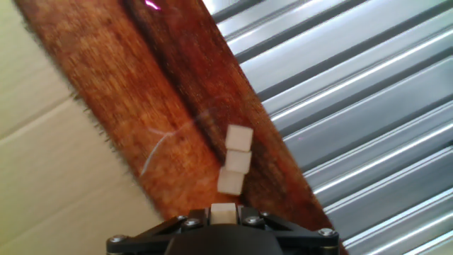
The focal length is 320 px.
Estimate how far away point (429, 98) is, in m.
0.294
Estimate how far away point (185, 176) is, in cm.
28.7
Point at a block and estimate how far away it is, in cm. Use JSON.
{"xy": [239, 134], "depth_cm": 26.7}
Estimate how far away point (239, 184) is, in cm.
27.1
